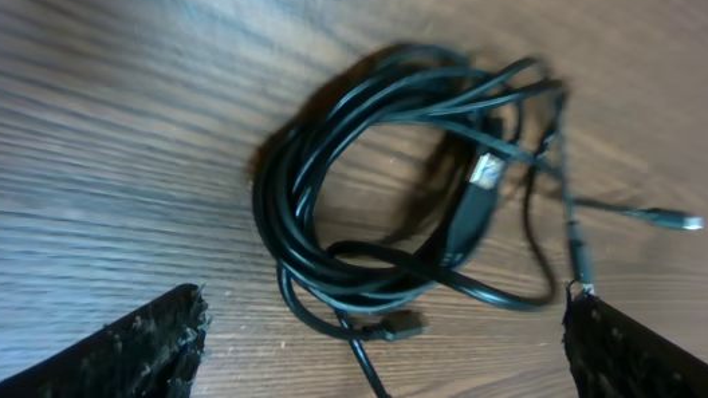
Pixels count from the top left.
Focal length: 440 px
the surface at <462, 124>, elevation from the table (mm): 16
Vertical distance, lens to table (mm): 152
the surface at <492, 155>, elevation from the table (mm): 25
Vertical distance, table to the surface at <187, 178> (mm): 0
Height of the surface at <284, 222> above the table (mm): 16
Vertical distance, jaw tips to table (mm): 84
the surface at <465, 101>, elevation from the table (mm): 19
